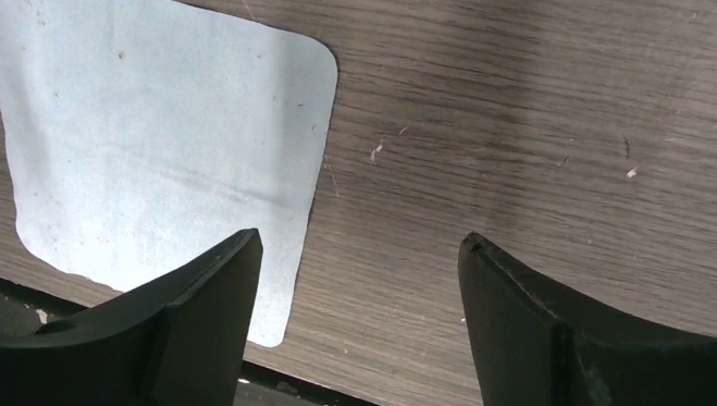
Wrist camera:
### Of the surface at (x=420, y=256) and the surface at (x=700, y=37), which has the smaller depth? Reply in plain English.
The surface at (x=700, y=37), it seems.

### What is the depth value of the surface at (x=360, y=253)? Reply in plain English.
Approximately 176 millimeters.

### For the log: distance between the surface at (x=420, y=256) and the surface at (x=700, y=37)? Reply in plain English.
105 millimeters or so.

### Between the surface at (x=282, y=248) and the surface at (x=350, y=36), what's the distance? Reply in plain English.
Looks like 85 millimeters.

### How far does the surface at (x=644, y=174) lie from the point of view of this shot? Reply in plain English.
137 millimeters.

